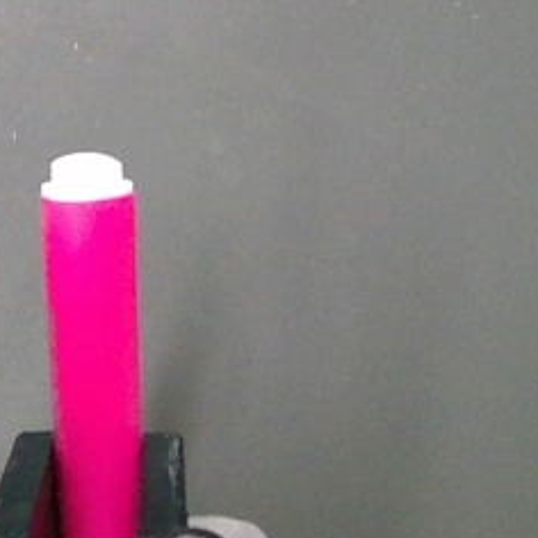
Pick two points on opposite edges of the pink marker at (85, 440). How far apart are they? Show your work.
Actual span: about 1.4 cm
Endpoints: (55, 441), (139, 440)
Span in the image = sqrt((139 - 55)^2 + (441 - 440)^2) = 84 px
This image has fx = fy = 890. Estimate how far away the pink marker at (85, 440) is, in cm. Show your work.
Distance = focal length * actual span / span in the image = 890 * 1.4 / 84 = 14.8 cm
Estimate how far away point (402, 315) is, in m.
0.366
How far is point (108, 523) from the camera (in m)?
0.149
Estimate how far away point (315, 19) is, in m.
0.412
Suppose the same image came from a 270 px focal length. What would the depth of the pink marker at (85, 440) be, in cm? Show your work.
Distance = focal length * actual span / span in the image = 270 * 1.4 / 84 = 4.5 cm
